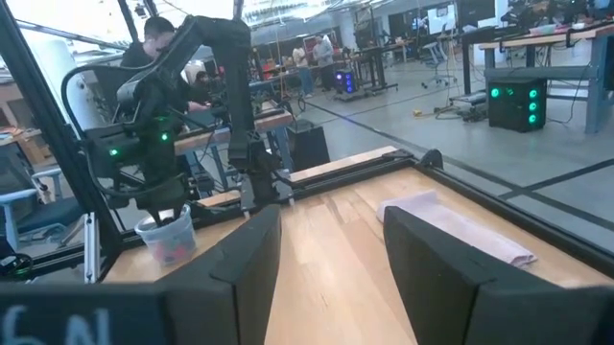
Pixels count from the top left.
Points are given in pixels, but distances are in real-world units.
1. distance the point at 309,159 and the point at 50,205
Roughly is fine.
About 2.1 m.
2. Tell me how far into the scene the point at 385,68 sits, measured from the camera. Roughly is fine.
About 5.4 m.
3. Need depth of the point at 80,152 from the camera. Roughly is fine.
About 0.6 m.
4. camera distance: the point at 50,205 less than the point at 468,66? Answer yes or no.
Yes.
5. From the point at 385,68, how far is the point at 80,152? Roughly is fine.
About 5.4 m.
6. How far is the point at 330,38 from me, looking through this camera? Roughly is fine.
About 5.0 m.
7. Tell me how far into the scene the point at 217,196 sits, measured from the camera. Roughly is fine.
About 0.9 m.
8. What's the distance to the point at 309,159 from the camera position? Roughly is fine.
About 2.7 m.
